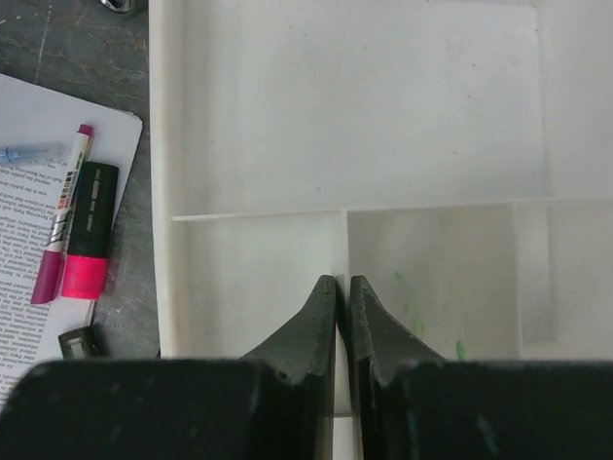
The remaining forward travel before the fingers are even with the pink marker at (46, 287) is 8.9 cm.
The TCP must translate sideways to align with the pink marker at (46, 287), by 22.9 cm left.
